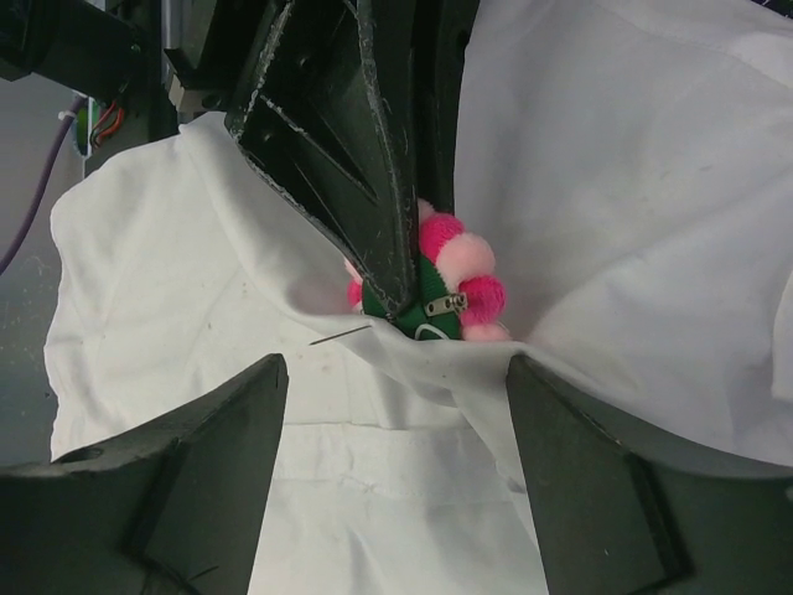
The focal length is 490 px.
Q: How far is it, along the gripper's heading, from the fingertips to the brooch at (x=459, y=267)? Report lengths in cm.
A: 1.9 cm from the fingertips.
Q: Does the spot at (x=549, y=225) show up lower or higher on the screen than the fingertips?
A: In the shot, the spot at (x=549, y=225) appears higher than the fingertips.
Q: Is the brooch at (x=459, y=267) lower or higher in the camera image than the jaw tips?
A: The brooch at (x=459, y=267) is higher in the camera image.
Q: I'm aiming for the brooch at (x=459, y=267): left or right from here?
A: Right for the brooch at (x=459, y=267).
